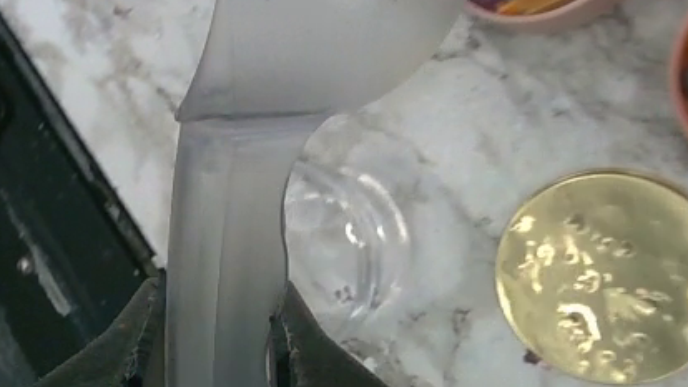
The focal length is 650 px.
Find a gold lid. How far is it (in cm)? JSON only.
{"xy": [614, 271], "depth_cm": 24.8}
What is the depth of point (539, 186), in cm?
27.1
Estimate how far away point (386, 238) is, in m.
0.309
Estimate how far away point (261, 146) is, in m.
0.137
